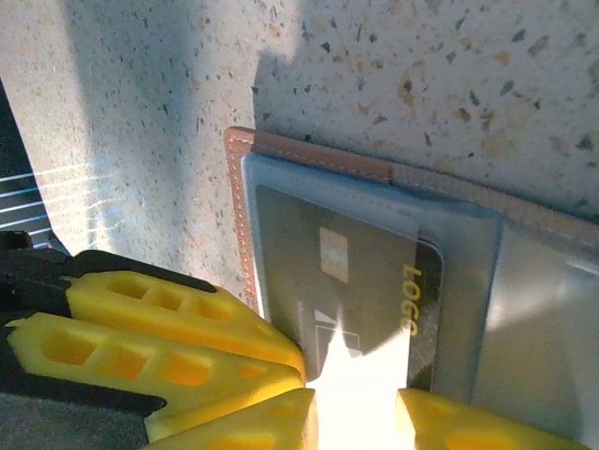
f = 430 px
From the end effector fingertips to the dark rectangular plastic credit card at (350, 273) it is 1.2in.
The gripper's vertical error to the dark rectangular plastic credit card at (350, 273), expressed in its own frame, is 1.1in up.
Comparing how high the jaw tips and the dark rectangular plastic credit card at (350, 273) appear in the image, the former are lower.
